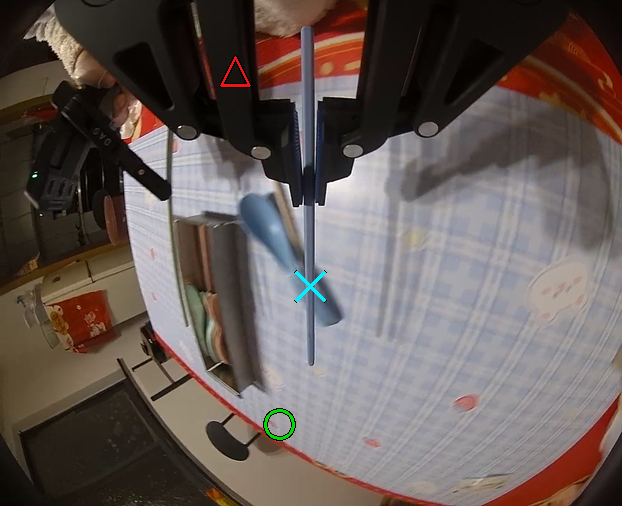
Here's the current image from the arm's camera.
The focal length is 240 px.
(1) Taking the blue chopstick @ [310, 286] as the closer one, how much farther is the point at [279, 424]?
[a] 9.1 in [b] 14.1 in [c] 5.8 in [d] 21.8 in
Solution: [a]
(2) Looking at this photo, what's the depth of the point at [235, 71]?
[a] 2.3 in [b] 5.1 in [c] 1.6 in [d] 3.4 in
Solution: [c]
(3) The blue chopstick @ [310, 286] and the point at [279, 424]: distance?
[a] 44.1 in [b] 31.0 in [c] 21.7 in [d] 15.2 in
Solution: [d]
